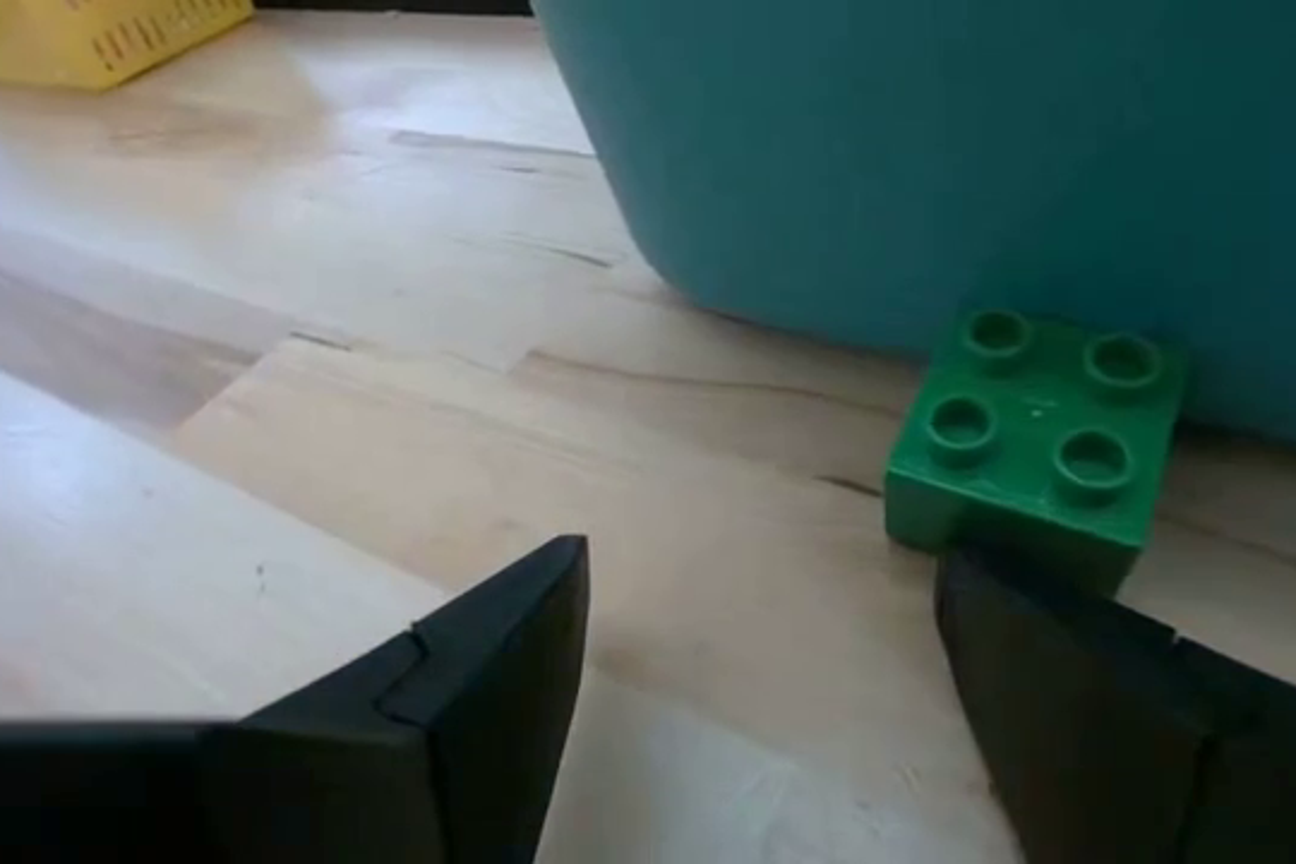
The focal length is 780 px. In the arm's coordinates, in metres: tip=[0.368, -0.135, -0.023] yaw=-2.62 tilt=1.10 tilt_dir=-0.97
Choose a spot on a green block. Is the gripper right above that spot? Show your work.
Green block: at (1033, 445)
Going straight down, the gripper lands at: (775, 605)
Offset right in the image ≈ 0.036 m
Offset up in the image ≈ 0.008 m
Image right, in the arm's axes = (cos(yaw), sin(yaw)) = (cos(-2.62), sin(-2.62)) = (-0.867, -0.498)
Image up, in the arm's axes = (-sin(yaw), cos(yaw)) = (0.498, -0.867)
Move = offset right × image right + offset up × image up = 0.036 × (-0.867, -0.498) + 0.008 × (0.498, -0.867) = (-0.027, -0.025) m
New position = tip + move = (0.368, -0.135) + (-0.027, -0.025) = (0.341, -0.160) m
Length of the move = √((-0.027)² + (-0.025)²) = 0.037 m
Lined up (within 0.02 m)? 0.037 ≥ 0.02, so no
